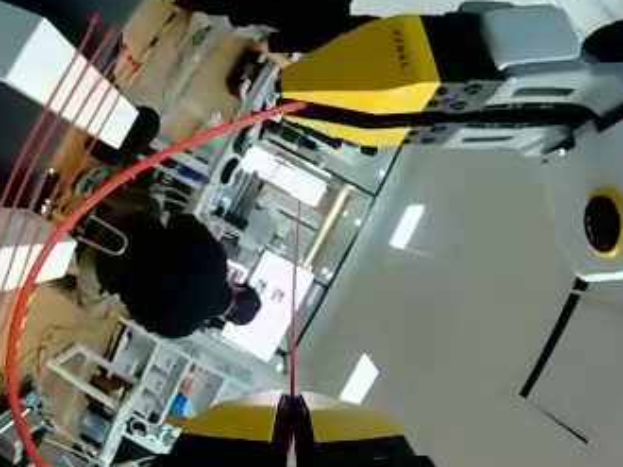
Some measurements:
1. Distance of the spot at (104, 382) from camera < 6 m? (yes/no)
yes
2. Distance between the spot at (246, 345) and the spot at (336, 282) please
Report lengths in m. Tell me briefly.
They're about 4.10 m apart.
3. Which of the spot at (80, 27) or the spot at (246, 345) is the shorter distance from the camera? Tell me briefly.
The spot at (80, 27).
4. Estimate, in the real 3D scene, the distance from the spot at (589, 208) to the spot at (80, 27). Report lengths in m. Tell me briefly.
I get 0.57 m.
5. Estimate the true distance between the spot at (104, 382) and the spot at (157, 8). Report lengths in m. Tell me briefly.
Estimated: 4.10 m.
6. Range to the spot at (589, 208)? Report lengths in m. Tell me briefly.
Looks like 0.14 m.
